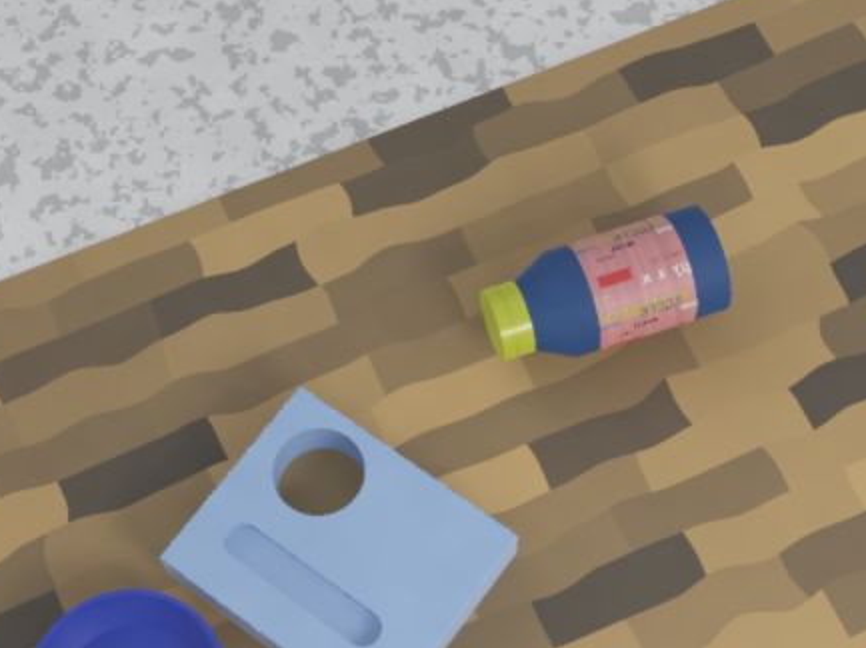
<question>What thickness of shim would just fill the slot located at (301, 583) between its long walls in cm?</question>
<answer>1.4</answer>
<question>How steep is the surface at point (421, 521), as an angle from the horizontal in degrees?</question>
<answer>0</answer>
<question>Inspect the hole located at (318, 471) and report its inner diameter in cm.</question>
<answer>3.7</answer>
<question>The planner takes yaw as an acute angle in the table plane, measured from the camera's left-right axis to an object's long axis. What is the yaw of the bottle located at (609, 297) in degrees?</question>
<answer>19</answer>
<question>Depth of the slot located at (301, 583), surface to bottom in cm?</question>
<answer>0.5</answer>
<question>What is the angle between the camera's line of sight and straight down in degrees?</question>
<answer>25</answer>
